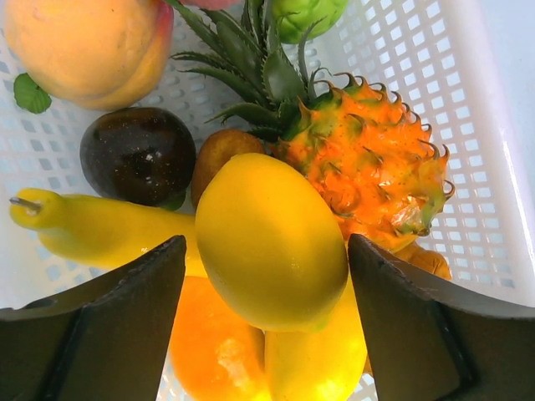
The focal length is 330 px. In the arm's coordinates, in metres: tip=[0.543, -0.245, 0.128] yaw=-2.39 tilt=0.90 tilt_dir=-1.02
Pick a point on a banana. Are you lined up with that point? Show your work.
Banana: pixel (100, 230)
Spot straight below the gripper: (266, 241)
Gap right in the image ≈ -0.072 m
Gap up in the image ≈ 0.006 m
Image right, in the arm's axes = (cos(yaw), sin(yaw)) = (cos(-2.39), sin(-2.39)) = (-0.731, -0.683)
Image up, in the arm's axes = (-sin(yaw), cos(yaw)) = (0.683, -0.731)
Move = gap right * image right + gap up * image up = -0.072 * (-0.731, -0.683) + 0.006 * (0.683, -0.731) = (0.057, 0.045) m
Goal = tip + move = (0.543, -0.245) + (0.057, 0.045) = (0.600, -0.200) m
Length of the move = sqrt(0.057^2 + 0.045^2) = 0.073 m
Lined up (within 0.02 m)? 0.073 >= 0.02, so no
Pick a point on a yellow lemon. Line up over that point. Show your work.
Yellow lemon: pixel (267, 243)
Spot straight below the gripper: (266, 241)
Gap right in the image ≈ -0.004 m
Gap up in the image ≈ 0.001 m
Image right, in the arm's axes = (cos(yaw), sin(yaw)) = (cos(-2.39), sin(-2.39)) = (-0.731, -0.683)
Image up, in the arm's axes = (-sin(yaw), cos(yaw)) = (0.683, -0.731)
Move = gap right * image right + gap up * image up = -0.004 * (-0.731, -0.683) + 0.001 * (0.683, -0.731) = (0.004, 0.002) m
Goal = tip + move = (0.543, -0.245) + (0.004, 0.002) = (0.547, -0.243) m
Length of the move = sqrt(0.004^2 + 0.002^2) = 0.004 m
Lined up to begin with (within 0.02 m)? 0.004 < 0.02, so yes
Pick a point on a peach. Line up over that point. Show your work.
Peach: pixel (88, 46)
Spot straight below the gripper: (266, 241)
Gap right in the image ≈ -0.080 m
Gap up in the image ≈ 0.091 m
Image right, in the arm's axes = (cos(yaw), sin(yaw)) = (cos(-2.39), sin(-2.39)) = (-0.731, -0.683)
Image up, in the arm's axes = (-sin(yaw), cos(yaw)) = (0.683, -0.731)
Move = gap right * image right + gap up * image up = -0.080 * (-0.731, -0.683) + 0.091 * (0.683, -0.731) = (0.121, -0.012) m
Goal = tip + move = (0.543, -0.245) + (0.121, -0.012) = (0.664, -0.257) m
Length of the move = sqrt(0.121^2 + (-0.012)^2) = 0.122 m
Lined up to begin with (within 0.02 m)? 0.122 >= 0.02, so no
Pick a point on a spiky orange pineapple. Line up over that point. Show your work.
Spiky orange pineapple: pixel (368, 167)
Spot straight below the gripper: (266, 241)
Gap right in the image ≈ 0.054 m
Gap up in the image ≈ 0.034 m
Image right, in the arm's axes = (cos(yaw), sin(yaw)) = (cos(-2.39), sin(-2.39)) = (-0.731, -0.683)
Image up, in the arm's axes = (-sin(yaw), cos(yaw)) = (0.683, -0.731)
Move = gap right * image right + gap up * image up = 0.054 * (-0.731, -0.683) + 0.034 * (0.683, -0.731) = (-0.016, -0.062) m
Goal = tip + move = (0.543, -0.245) + (-0.016, -0.062) = (0.527, -0.307) m
Length of the move = sqrt((-0.016)^2 + (-0.062)^2) = 0.064 m
Lined up to begin with (within 0.02 m)? 0.064 >= 0.02, so no
